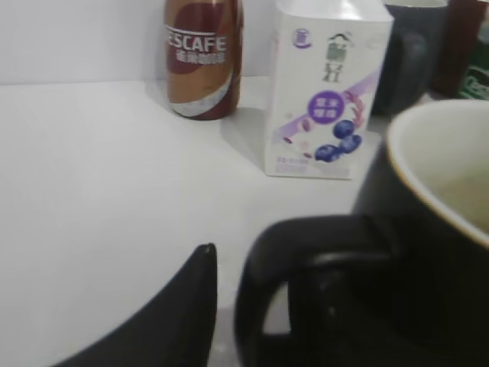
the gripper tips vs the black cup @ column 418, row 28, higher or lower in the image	lower
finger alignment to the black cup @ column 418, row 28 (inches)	right: 4.6; up: 2.9
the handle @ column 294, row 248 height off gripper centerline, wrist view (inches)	up: 1.2
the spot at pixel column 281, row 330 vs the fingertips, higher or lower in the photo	lower
